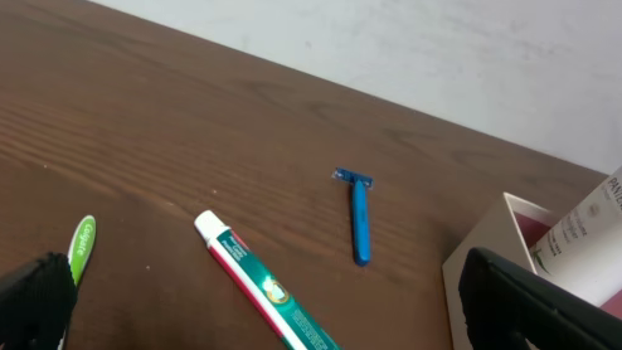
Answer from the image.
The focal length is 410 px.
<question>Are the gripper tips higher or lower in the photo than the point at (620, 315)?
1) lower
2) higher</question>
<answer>2</answer>
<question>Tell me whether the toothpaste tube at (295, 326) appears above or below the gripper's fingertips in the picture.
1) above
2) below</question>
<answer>2</answer>
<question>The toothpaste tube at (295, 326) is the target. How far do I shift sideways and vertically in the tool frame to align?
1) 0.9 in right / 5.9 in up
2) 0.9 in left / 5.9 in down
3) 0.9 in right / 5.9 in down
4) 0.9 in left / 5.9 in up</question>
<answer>3</answer>
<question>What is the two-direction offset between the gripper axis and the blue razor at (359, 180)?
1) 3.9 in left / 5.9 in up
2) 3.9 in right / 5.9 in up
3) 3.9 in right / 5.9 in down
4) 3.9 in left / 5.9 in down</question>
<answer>3</answer>
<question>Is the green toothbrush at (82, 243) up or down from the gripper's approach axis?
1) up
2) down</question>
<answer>2</answer>
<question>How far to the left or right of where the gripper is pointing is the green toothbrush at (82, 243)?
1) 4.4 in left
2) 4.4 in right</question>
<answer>1</answer>
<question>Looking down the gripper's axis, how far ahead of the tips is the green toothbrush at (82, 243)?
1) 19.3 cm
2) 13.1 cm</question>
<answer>2</answer>
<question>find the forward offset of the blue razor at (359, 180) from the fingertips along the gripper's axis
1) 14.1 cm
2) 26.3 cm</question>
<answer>2</answer>
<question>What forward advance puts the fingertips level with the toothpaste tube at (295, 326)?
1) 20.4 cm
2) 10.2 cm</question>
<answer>2</answer>
